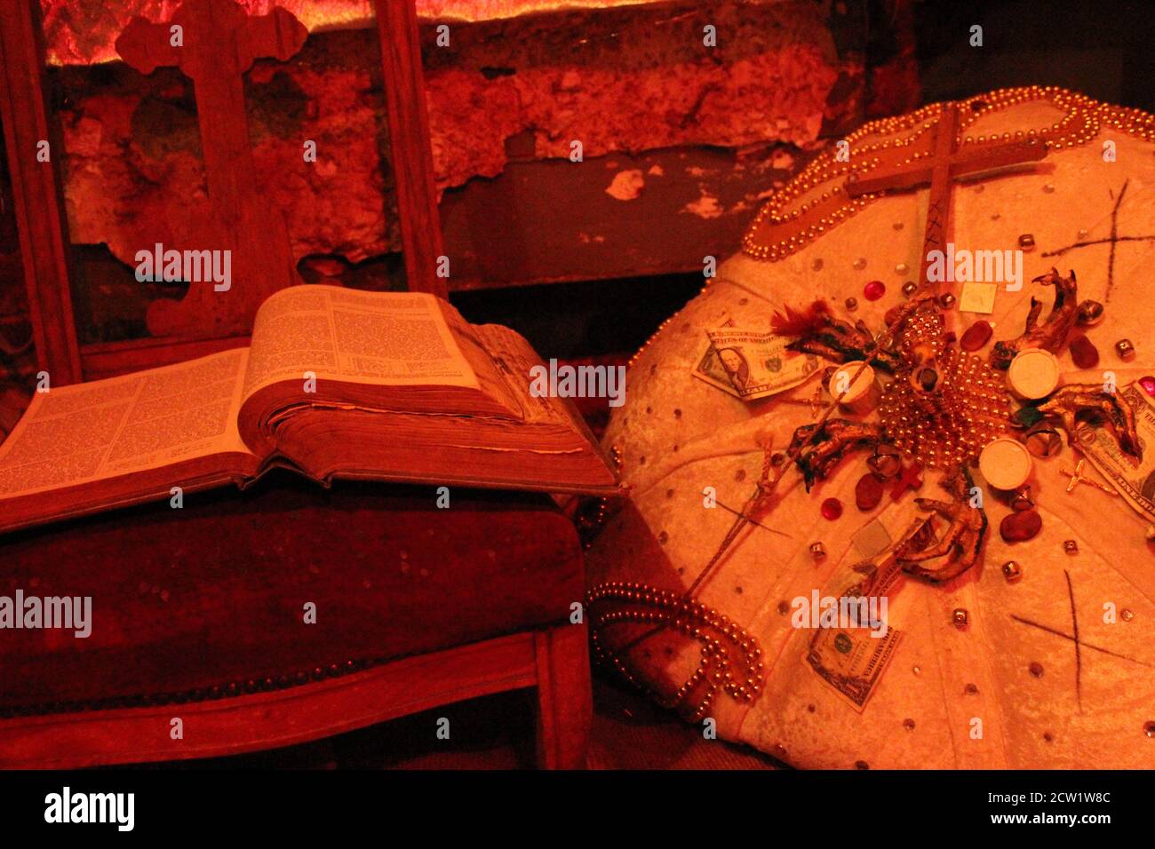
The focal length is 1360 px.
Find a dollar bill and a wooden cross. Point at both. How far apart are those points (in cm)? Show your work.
Dollar bill: at (753, 363), depth ~ 117.9 cm
Wooden cross: at (943, 176), depth ~ 117.8 cm
Offset in the image plane ~ 23.2 cm
Depth offset = 117.9 - 117.8 = 0.1 cm
Straight-line distance = sqrt(offset in the image plane**2 + depth offset**2) = sqrt(23.2**2 + 0.1**2) = 23.2 cm
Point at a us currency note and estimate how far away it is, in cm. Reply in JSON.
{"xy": [859, 644], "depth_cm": 105.9}
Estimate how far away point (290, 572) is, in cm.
94.1
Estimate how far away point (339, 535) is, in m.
0.946
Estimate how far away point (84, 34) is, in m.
1.398
